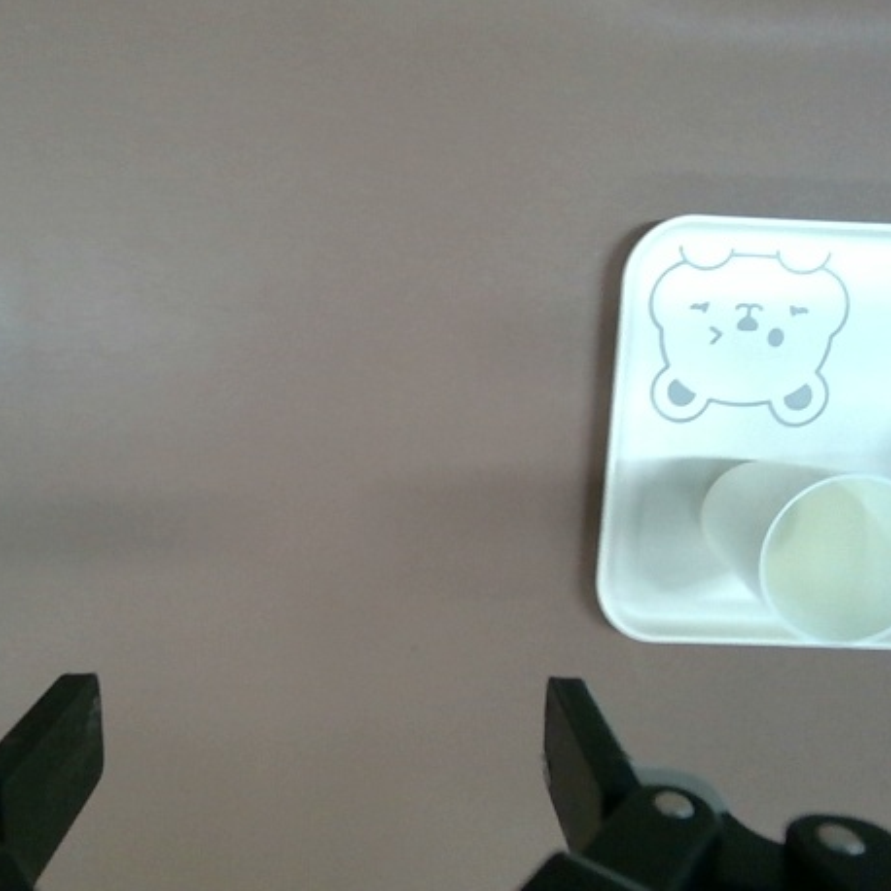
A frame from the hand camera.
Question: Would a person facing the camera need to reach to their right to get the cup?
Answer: no

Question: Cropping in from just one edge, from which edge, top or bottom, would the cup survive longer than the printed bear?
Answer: top

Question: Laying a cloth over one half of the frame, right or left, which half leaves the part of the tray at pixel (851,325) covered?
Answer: right

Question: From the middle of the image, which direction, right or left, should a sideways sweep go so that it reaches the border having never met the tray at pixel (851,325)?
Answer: left

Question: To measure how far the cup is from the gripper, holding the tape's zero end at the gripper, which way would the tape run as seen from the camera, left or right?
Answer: right

